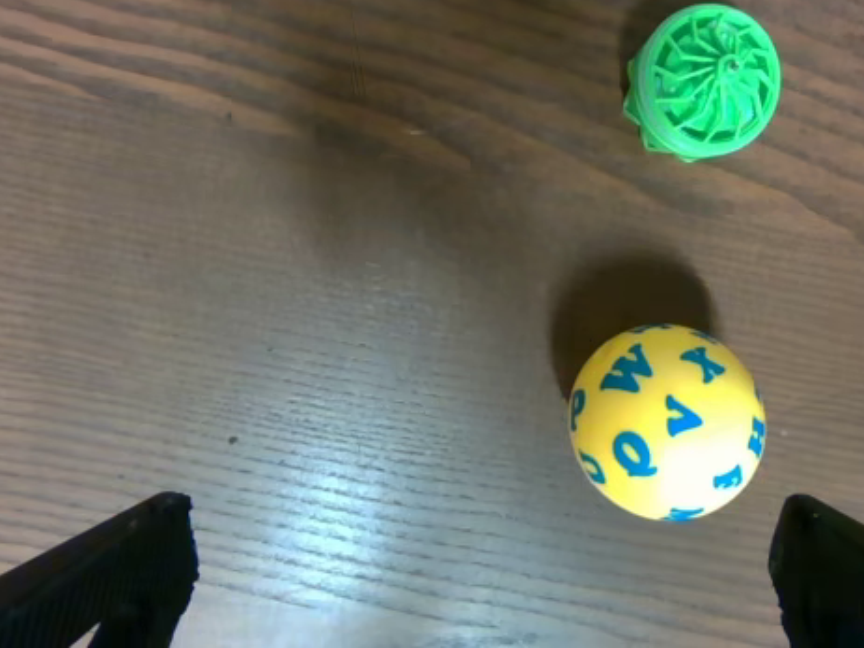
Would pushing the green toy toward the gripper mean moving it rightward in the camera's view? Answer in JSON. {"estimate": "no"}
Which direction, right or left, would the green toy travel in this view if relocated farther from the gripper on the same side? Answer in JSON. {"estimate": "right"}
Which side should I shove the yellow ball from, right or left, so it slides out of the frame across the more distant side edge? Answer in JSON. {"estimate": "right"}
